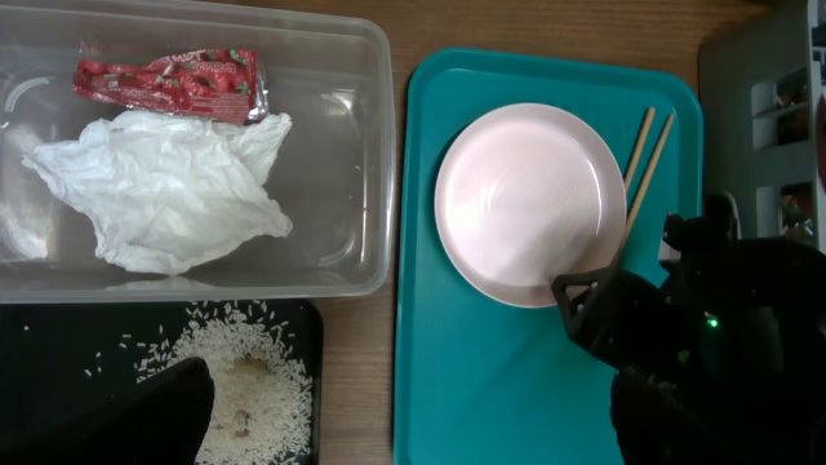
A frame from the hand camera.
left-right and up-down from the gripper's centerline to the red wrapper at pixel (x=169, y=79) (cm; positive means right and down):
-18.4, -3.9
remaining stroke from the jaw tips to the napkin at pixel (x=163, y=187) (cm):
23.5
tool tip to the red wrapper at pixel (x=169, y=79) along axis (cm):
26.1
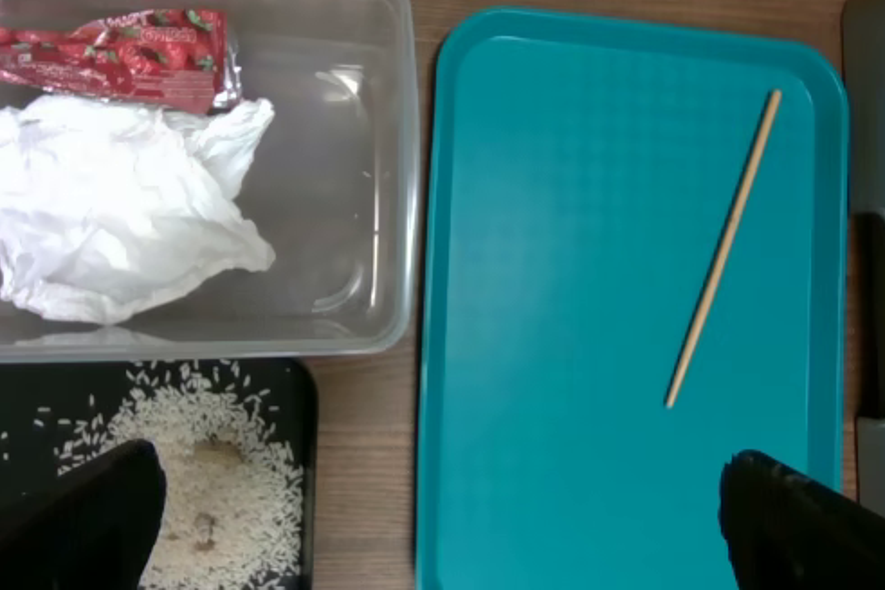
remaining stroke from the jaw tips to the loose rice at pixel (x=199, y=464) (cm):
19.5
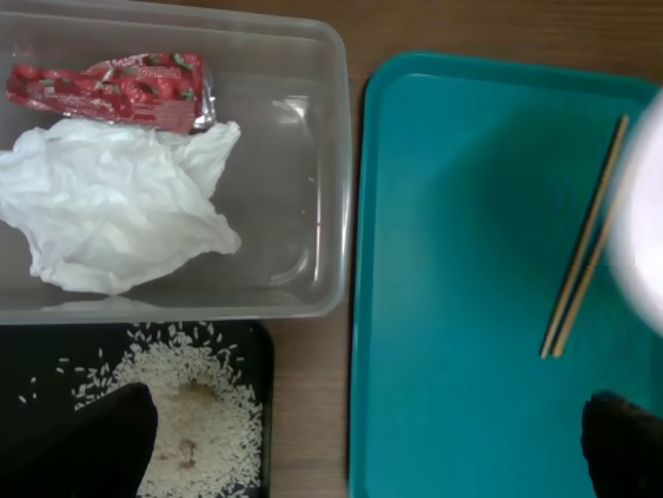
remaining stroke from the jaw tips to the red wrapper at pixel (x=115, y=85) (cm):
26.2
